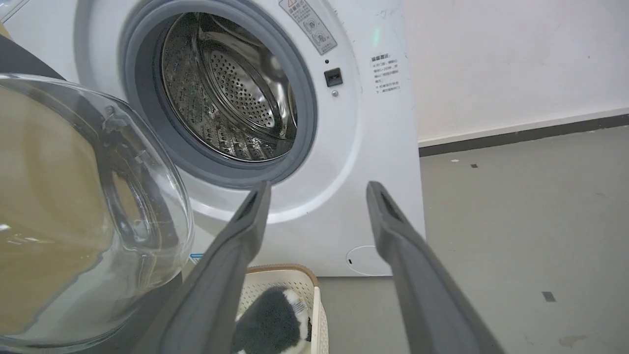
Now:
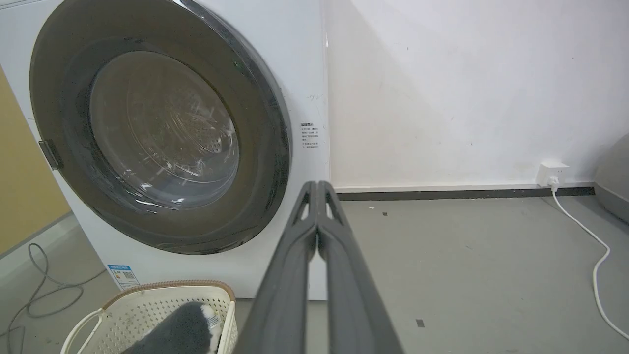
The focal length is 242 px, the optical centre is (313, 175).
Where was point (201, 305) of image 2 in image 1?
[284, 290]
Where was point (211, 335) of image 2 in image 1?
[299, 323]
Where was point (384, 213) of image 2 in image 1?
[473, 165]
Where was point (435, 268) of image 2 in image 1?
[557, 226]
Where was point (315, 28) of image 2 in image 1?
out of view
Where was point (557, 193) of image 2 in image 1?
out of view
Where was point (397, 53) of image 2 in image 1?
out of view
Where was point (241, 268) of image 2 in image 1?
[319, 248]
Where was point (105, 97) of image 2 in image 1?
[144, 87]
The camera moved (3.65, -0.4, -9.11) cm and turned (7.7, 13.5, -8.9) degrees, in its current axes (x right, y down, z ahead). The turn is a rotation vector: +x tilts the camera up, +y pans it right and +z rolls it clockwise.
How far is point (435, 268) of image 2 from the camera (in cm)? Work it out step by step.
Same point in image 1: (557, 226)
Lens distortion: too large to triangulate
Estimated depth ≈ 73.1 cm
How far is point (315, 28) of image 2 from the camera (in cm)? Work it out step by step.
Same point in image 1: out of view, so can't triangulate
Estimated depth ≈ 35.5 cm
